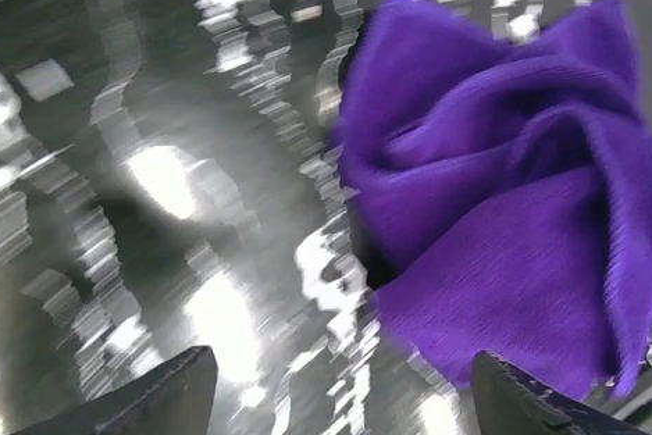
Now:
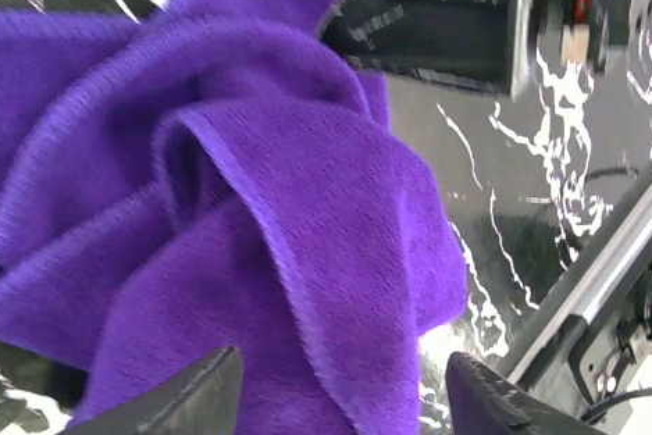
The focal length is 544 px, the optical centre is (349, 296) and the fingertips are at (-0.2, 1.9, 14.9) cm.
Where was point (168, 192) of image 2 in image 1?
[517, 156]
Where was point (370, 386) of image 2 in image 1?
[633, 322]
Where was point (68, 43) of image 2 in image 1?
[478, 46]
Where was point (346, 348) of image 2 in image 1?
[625, 289]
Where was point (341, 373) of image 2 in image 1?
[622, 304]
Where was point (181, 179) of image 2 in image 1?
[531, 150]
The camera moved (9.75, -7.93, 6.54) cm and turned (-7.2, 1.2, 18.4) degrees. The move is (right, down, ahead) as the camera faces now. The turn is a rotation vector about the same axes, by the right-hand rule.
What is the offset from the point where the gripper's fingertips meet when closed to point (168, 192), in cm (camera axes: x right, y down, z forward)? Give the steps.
Same point in image 1: (517, 156)
Lens distortion: small
With the camera's turn undone = (517, 156) rotated by (7.2, -1.2, -18.4) degrees = (446, 35)
Disparity in x = 446 - 168 = 278 px
Pixels from centre = 446 - 349 = 97 px
Depth = (focal length × move right - pixels from centre × move ahead) / disparity = (544 × 9.75 - 97 × 6.54) / 278 = (5304 - 634.38) / 278 = 4669.62 / 278 = 16.8 cm
Right of the camera = (x - centre x) × depth / focal length = (168 - 349) × 16.8 / 544 = -5.6 cm
Down from the camera = (y - centre y) × depth / focal length = (192 - 296) × 16.8 / 544 = -3.2 cm
From the fingertips = (right, down, depth) - fingertips = (-5.6, -3.2, 16.8) - (-0.2, 1.9, 14.9) = (-5.4, -5.1, 1.9) cm
Between the fingers? no
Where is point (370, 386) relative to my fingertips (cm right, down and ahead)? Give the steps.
Same point in image 1: (633, 322)
Lens distortion: small
With the camera's turn undone = (633, 322) rotated by (7.2, -1.2, -18.4) degrees = (605, 165)
Disparity in x = 605 - 370 = 235 px
Pixels from centre = 605 - 349 = 256 px
Depth = (focal length × move right - pixels from centre × move ahead) / disparity = (544 × 9.75 - 256 × 6.54) / 235 = (5304 - 1674.24) / 235 = 3629.76 / 235 = 15.4 cm
Right of the camera = (x - centre x) × depth / focal length = (370 - 349) × 15.4 / 544 = 0.6 cm
Down from the camera = (y - centre y) × depth / focal length = (386 - 296) × 15.4 / 544 = 2.5 cm
From the fingertips = (right, down, depth) - fingertips = (0.6, 2.5, 15.4) - (-0.2, 1.9, 14.9) = (0.8, 0.6, 0.5) cm
Between the fingers? yes
